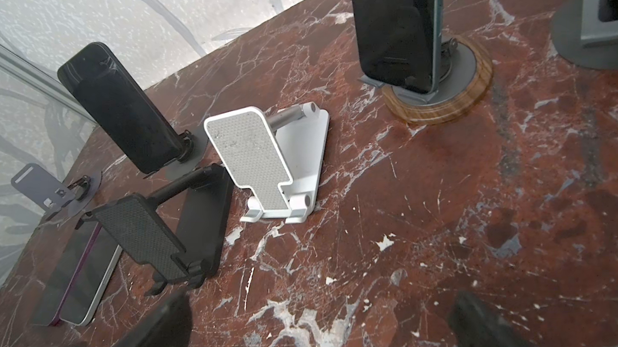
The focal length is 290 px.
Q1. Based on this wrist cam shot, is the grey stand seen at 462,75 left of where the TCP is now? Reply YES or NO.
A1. NO

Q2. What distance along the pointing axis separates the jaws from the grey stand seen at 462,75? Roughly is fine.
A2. 0.17 meters

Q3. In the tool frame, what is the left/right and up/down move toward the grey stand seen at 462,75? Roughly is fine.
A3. right by 0.12 meters, up by 0.02 meters

